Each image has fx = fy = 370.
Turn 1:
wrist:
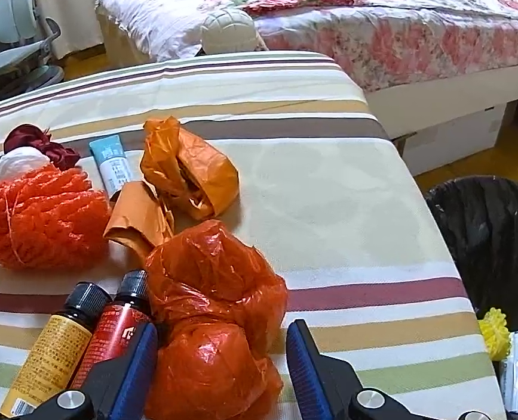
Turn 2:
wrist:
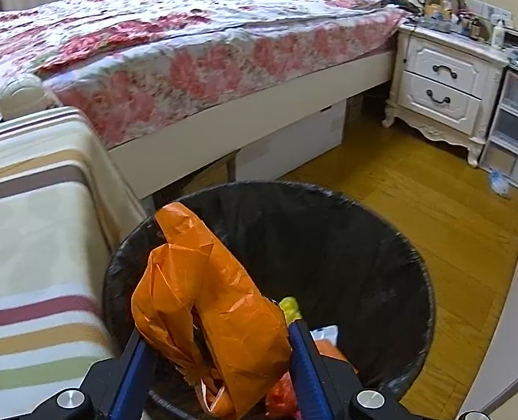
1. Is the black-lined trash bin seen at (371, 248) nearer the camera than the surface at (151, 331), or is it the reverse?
the surface at (151, 331)
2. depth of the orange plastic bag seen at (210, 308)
10.1cm
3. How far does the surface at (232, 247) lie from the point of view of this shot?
37.6cm
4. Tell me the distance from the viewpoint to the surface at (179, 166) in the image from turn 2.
94.9cm
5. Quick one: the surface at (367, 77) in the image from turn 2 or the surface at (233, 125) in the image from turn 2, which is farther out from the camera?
the surface at (367, 77) in the image from turn 2
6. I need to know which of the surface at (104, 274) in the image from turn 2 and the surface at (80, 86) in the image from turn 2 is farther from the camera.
the surface at (80, 86) in the image from turn 2
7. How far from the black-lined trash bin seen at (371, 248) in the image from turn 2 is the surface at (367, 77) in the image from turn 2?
140.0cm
